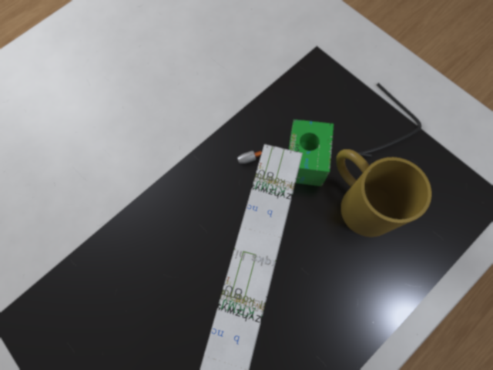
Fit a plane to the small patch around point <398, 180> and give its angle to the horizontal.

90 degrees.

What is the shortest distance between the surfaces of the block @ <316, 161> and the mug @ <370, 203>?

0.8 centimeters.

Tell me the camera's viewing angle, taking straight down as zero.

18 degrees.

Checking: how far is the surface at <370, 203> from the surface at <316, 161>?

9.4 centimeters.

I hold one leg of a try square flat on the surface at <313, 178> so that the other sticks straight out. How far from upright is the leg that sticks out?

90 degrees.

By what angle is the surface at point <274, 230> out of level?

0 degrees.

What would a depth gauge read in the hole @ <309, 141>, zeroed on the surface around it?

2.4 centimeters.

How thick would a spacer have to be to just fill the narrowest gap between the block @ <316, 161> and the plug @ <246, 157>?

3.4 centimeters.

